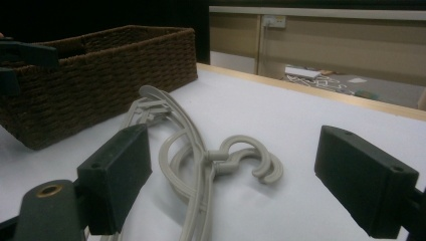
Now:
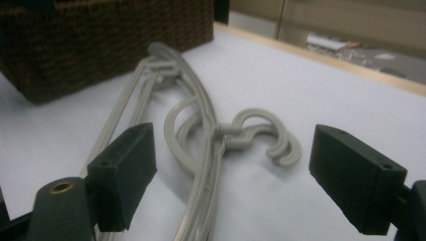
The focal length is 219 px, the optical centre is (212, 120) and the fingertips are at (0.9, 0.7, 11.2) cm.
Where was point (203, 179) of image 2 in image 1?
[197, 201]
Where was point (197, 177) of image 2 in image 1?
[191, 198]
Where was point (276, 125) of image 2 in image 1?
[259, 148]
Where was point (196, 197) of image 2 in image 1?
[191, 217]
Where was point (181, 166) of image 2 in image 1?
[176, 191]
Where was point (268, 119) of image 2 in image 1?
[251, 144]
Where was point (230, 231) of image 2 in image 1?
out of view
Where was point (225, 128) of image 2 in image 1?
[213, 154]
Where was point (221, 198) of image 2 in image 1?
[214, 218]
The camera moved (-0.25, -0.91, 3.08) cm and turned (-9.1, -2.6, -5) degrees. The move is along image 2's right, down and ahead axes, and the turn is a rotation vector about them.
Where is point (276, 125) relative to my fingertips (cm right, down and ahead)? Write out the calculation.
In image 1: (259, 148)
Lens distortion: small
Without the rotation = (259, 148) rotated by (9.1, 2.6, 5) degrees = (268, 118)
Disparity in x = 268 - 276 = -8 px, too small to triangulate
Estimated depth ≈ 26.2 cm
Right of the camera = (x - centre x) · depth / focal length = (276 - 212) · 26.2 / 219 = 7.7 cm
Down from the camera = (y - centre y) · depth / focal length = (125 - 120) · 26.2 / 219 = 0.6 cm
Offset = (right, down, depth) - fingertips = (7.7, 0.6, 26.2) - (0.9, 0.7, 11.2) = (6.8, -0.1, 15.0) cm
Would the fingertips close on that exact spot? no
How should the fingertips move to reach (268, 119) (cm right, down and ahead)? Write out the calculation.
In image 1: (251, 144)
Lens distortion: small
Without the rotation = (251, 144) rotated by (9.1, 2.6, 5) degrees = (260, 113)
Disparity in x = 260 - 268 = -8 px, too small to triangulate
Estimated depth ≈ 27.0 cm
Right of the camera = (x - centre x) · depth / focal length = (268 - 212) · 27.0 / 219 = 6.9 cm
Down from the camera = (y - centre y) · depth / focal length = (119 - 120) · 27.0 / 219 = -0.1 cm
Offset = (right, down, depth) - fingertips = (6.9, -0.1, 27.0) - (0.9, 0.7, 11.2) = (6.0, -0.8, 15.8) cm
Would the fingertips close on that exact spot? no
